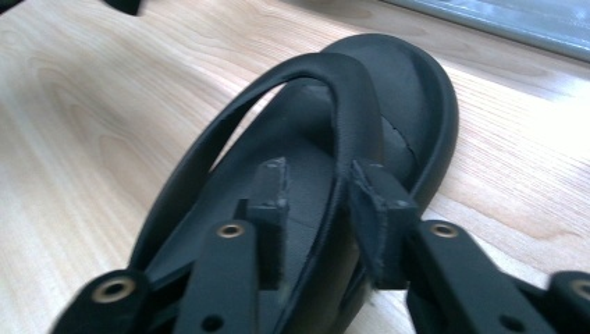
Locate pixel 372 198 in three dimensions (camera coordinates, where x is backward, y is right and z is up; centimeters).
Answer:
(-7.7, 2.0, -0.8)

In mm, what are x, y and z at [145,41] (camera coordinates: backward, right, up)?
(-298, -147, 125)

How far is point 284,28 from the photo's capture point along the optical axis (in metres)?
0.266

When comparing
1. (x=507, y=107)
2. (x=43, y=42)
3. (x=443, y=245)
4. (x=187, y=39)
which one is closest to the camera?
(x=443, y=245)

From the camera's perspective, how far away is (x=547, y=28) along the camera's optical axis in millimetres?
204

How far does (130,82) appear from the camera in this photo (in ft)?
0.881

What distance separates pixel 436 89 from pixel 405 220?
0.136 meters

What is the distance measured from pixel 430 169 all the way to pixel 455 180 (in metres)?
0.027

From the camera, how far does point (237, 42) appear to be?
26.9 cm

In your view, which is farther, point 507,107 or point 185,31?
point 185,31

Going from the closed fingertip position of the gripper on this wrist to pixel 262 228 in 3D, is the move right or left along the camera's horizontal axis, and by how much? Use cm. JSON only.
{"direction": "left", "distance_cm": 1.7}

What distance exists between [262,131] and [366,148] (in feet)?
0.280

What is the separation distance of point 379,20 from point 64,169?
0.907 feet

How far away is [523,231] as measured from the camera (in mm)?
150

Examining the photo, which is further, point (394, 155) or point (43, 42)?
point (43, 42)

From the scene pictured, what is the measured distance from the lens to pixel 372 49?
206mm

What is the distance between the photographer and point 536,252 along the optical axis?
5.68 inches

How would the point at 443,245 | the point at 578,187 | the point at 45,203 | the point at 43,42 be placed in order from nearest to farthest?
the point at 443,245
the point at 578,187
the point at 45,203
the point at 43,42

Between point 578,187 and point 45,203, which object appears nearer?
point 578,187

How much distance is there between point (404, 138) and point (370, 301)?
3.47 inches

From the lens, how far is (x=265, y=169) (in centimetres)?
9.2

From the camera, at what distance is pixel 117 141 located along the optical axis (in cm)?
23.5

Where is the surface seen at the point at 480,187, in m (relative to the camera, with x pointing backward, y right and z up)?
(-0.165, 0.102, -0.011)

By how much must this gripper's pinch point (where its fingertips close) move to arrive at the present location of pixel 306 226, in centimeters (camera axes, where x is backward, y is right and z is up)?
(-2.4, -0.3, -2.0)

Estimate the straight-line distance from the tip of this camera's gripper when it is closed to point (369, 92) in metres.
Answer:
0.055

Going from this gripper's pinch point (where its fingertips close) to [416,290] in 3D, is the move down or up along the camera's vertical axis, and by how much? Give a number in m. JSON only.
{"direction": "down", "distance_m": 0.021}

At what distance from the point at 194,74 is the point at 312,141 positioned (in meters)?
0.144
